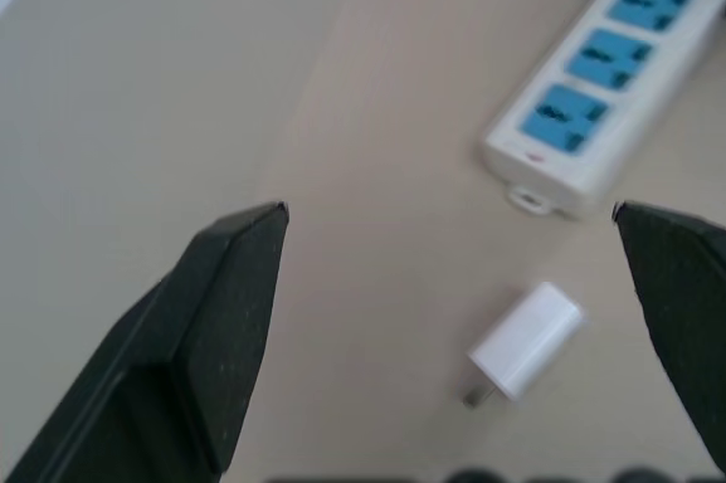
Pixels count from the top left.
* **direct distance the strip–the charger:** 15 centimeters
